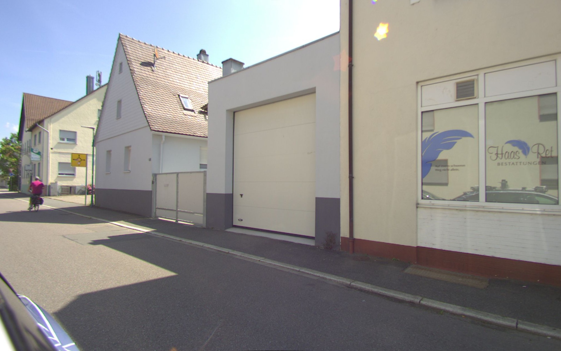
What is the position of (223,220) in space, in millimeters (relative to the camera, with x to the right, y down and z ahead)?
(-1641, 1382, 9060)

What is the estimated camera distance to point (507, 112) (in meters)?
4.64

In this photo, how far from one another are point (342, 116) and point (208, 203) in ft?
17.5

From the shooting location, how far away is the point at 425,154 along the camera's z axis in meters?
5.37

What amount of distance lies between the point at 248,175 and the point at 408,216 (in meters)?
4.80

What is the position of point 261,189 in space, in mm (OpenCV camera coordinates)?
(-415, 424, 8460)

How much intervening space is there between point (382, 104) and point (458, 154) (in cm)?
167

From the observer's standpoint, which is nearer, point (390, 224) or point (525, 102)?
point (525, 102)

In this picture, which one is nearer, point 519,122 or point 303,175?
point 519,122

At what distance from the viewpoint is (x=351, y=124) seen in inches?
243

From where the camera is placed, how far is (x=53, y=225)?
36.0ft

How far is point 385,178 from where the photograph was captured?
228 inches

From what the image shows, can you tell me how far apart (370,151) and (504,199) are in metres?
2.33

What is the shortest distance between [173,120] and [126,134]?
285 cm

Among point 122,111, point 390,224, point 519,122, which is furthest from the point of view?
point 122,111

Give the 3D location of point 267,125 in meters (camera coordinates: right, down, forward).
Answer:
(-0.24, -1.35, 8.38)

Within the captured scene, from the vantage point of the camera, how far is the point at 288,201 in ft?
25.6

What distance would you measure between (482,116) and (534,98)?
0.68 m

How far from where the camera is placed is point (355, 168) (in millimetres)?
6178

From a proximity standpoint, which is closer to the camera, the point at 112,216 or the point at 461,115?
the point at 461,115

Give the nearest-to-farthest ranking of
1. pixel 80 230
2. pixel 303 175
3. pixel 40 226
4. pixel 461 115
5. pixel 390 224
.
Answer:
pixel 461 115 < pixel 390 224 < pixel 303 175 < pixel 80 230 < pixel 40 226

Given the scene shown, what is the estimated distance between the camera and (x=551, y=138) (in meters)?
4.25

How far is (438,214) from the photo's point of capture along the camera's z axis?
17.0ft
